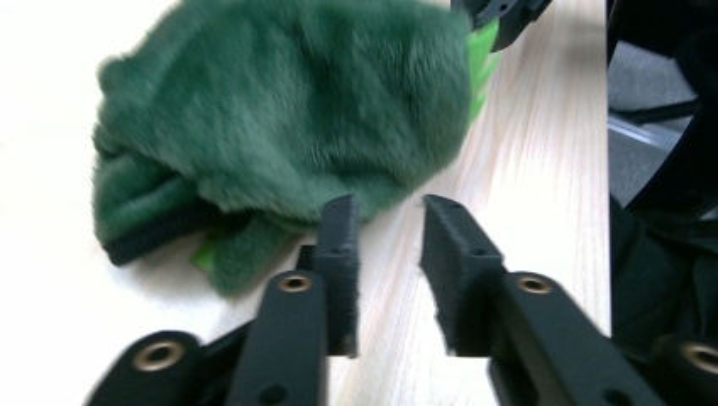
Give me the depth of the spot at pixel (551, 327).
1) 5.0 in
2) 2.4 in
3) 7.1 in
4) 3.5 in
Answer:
2) 2.4 in
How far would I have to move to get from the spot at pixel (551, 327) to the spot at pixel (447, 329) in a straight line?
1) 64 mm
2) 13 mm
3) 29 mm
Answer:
3) 29 mm
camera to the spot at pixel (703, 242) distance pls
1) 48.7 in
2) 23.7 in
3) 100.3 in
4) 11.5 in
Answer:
4) 11.5 in
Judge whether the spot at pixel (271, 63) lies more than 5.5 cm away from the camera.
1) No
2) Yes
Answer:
2) Yes
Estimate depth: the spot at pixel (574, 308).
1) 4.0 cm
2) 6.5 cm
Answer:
2) 6.5 cm
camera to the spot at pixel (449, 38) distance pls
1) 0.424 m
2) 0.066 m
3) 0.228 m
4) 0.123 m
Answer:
4) 0.123 m
